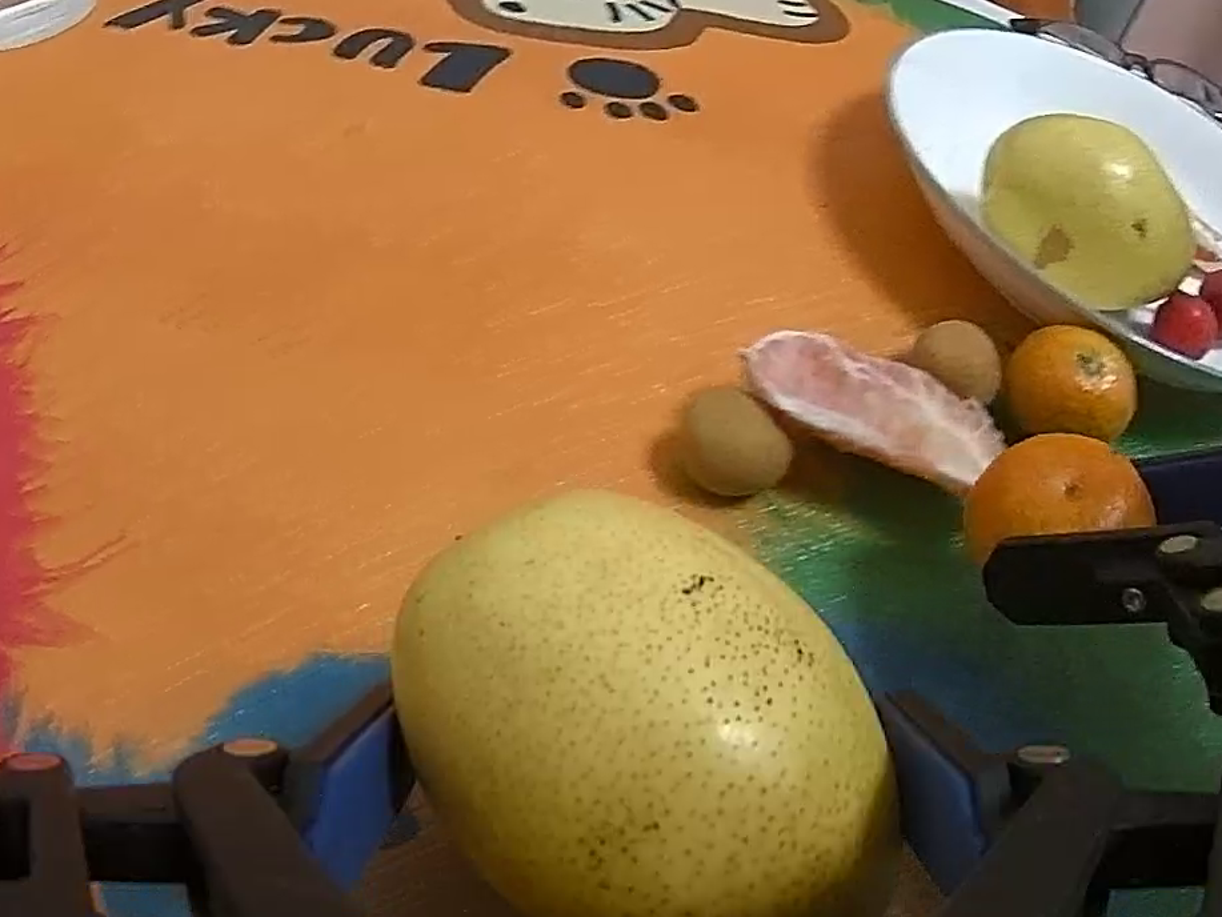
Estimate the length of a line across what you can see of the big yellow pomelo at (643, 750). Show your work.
True size ≈ 5.7 cm
Edge pixels: (455, 844), (844, 650)
Apparent size = √((844 - 455)² + (844 - 650)²) = 435 px
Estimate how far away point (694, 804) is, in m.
0.11
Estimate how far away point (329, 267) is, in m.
0.28
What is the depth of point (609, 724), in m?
0.11
